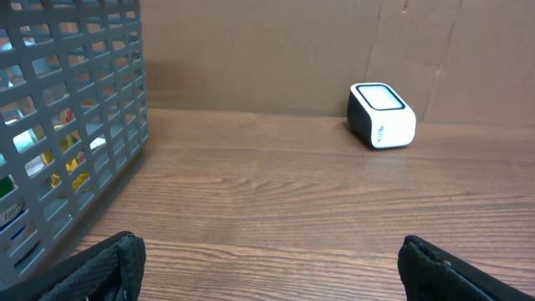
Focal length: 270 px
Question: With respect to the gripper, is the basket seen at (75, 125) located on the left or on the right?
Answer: left

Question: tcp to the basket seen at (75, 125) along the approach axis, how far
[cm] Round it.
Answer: about 16 centimeters

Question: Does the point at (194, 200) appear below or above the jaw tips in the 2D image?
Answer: above

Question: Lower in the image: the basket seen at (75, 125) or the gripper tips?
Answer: the gripper tips

